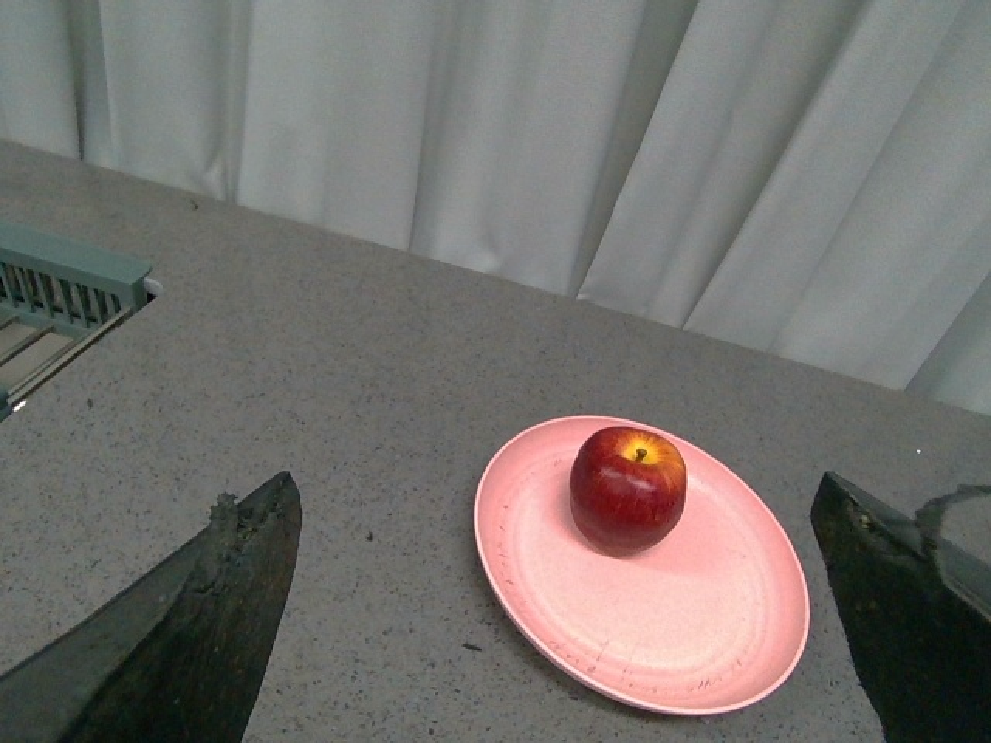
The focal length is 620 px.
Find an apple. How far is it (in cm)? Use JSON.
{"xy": [627, 486], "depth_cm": 37.7}
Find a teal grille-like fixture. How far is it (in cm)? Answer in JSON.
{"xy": [62, 293], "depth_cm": 57.5}
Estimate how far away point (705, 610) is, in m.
0.398
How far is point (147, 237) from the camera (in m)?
0.619
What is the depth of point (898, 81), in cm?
52.5
